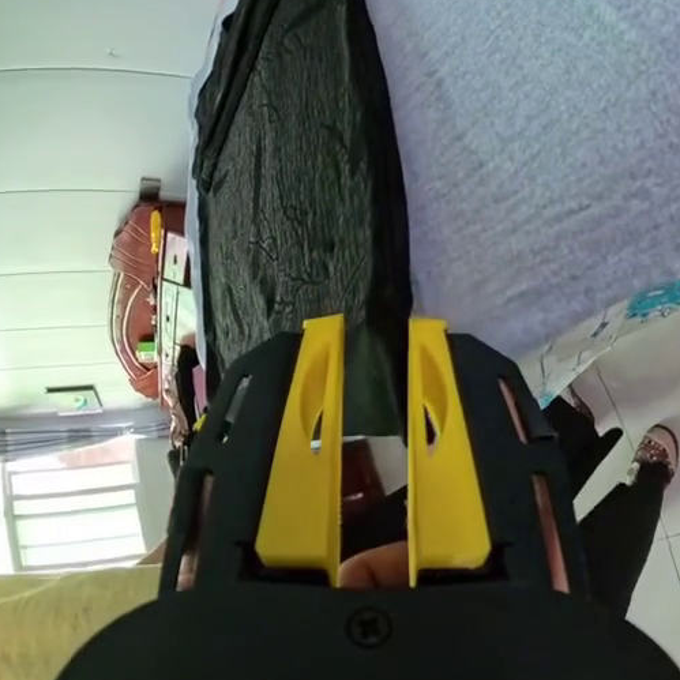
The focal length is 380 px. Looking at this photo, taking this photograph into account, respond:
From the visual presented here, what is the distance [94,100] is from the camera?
4.047 feet

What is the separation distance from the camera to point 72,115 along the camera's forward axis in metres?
1.25

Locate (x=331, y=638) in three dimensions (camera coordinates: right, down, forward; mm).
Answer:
(-2, 42, 44)

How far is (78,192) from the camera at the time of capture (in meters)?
1.61

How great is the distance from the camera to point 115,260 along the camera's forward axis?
210.7cm

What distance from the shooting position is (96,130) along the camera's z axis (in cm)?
136.0

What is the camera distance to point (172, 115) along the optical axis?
4.741ft

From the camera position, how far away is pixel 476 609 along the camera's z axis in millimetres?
45

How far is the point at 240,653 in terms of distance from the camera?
4.3cm

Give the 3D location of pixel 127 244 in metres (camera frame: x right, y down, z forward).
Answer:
(-1.257, -0.550, 2.009)

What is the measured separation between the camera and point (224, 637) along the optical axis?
0.04 metres

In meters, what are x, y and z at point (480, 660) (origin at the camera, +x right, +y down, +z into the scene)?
(0.018, 0.045, 0.039)
